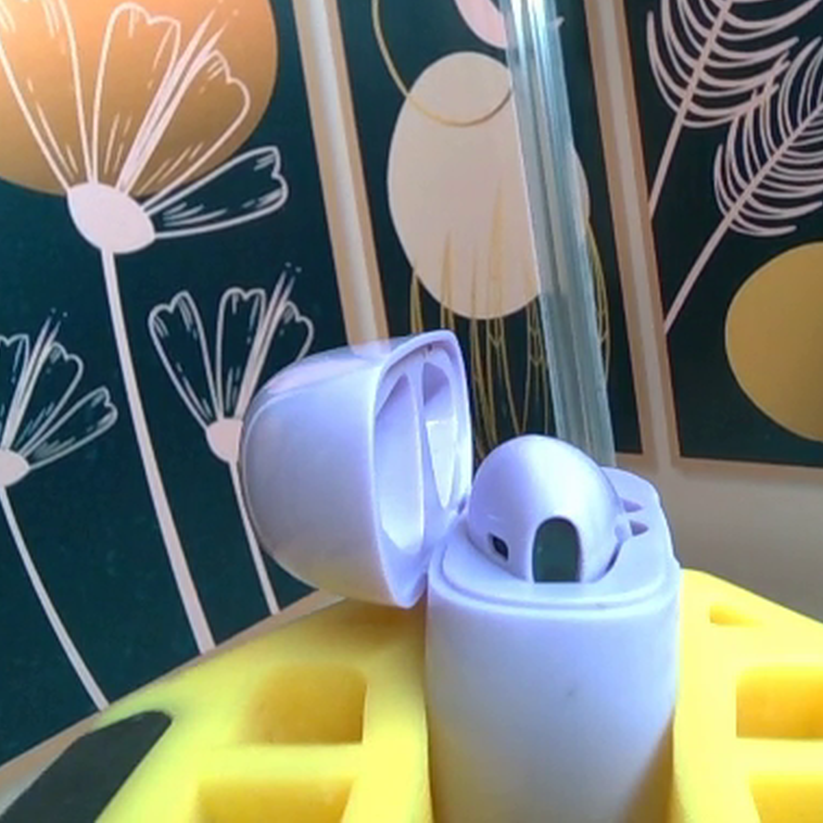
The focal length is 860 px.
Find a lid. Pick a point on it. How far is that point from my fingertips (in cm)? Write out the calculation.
Where the fingertips would meet: pixel (553, 619), depth ~ 9.4 cm
Lid: pixel (359, 433), depth ~ 6.9 cm
Forward = object depth - fingertip depth = 6.9 - 9.4 = -2.5 cm
Right of the fingertips ~ -1.6 cm
Down from the fingertips ~ -2.4 cm
Straight-line distance = sqrt(forward**2 + right**2 + down**2) = sqrt((-2.5)**2 + (-1.6)**2 + (-2.4)**2) = 3.8 cm
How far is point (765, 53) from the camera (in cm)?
73.5
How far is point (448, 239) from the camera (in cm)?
78.1
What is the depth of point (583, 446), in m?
0.905
